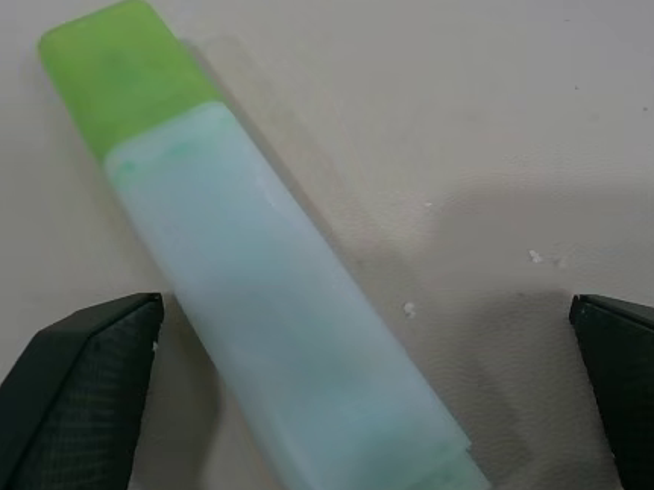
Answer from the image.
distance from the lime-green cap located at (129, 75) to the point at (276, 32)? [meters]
0.037
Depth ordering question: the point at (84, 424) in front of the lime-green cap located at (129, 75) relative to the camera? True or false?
True
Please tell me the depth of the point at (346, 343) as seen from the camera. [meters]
0.087
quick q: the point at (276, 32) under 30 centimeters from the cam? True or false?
True
